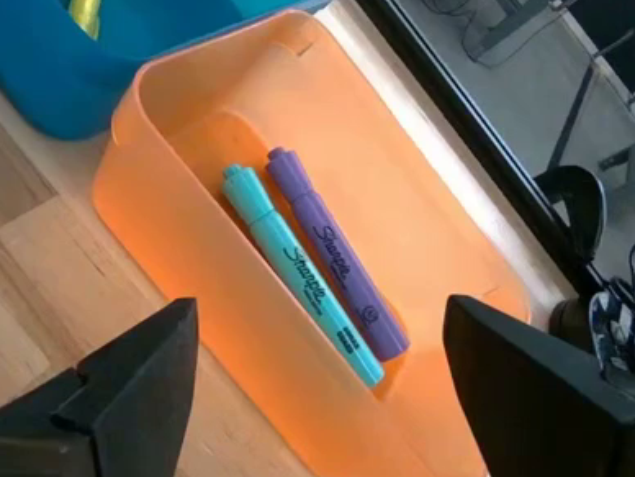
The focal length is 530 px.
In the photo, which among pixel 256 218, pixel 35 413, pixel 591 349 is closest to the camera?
pixel 35 413

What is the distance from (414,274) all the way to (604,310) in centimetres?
22.8

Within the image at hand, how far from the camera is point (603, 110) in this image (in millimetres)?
4026

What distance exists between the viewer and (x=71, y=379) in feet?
0.228

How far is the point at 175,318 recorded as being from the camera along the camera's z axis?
0.092 m

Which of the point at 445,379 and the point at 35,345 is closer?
the point at 35,345

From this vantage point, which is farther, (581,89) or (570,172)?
(581,89)

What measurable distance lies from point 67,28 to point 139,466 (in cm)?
14.8

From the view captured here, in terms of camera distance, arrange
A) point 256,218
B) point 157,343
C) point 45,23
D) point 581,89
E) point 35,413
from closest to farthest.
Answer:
1. point 35,413
2. point 157,343
3. point 45,23
4. point 256,218
5. point 581,89

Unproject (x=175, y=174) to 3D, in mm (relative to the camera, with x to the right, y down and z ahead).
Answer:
(-45, -20, 166)

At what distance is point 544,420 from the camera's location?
2.99 inches

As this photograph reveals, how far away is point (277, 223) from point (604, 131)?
418.7 cm

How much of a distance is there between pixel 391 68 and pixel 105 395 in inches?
15.88

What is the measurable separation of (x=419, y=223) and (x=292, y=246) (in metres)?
0.074

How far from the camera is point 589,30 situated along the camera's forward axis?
4.183 meters

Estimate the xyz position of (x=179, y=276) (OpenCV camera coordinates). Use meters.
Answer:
(-0.053, 0.014, 0.200)

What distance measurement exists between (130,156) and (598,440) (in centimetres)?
15.4

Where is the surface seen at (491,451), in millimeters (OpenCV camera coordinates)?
(29, 35, 91)

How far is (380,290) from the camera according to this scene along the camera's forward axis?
11.94 inches

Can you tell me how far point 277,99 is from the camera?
28.2 cm

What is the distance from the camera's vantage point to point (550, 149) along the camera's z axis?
3.125 meters

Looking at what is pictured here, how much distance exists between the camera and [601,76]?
14.071ft

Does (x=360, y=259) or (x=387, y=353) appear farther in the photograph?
(x=360, y=259)
